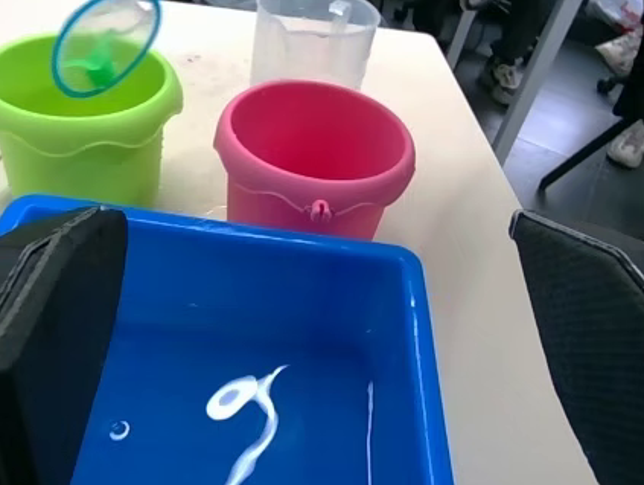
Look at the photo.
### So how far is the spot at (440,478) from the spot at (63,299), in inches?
6.4

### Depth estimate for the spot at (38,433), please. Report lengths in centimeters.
6.2

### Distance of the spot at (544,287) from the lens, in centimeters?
9.0

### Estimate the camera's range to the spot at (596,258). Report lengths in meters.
0.077

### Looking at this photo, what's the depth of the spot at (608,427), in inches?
2.9

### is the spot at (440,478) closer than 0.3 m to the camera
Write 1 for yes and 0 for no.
1

